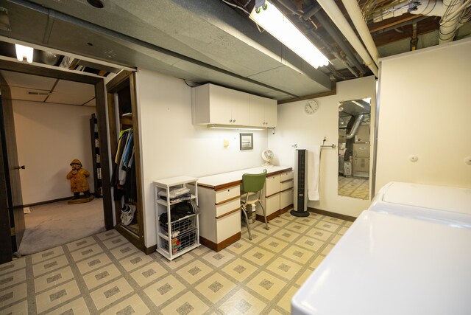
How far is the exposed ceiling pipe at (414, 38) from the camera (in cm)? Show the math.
Edges: (416, 22), (413, 50)
True size: about 31.1 cm
Apparent size = sqrt((416 - 413)^2 + (50 - 22)^2) = 28 px
Focal length: about 200 px
Distance = focal length * true size / apparent size = 200 * 31.1 / 28 = 222.1 cm
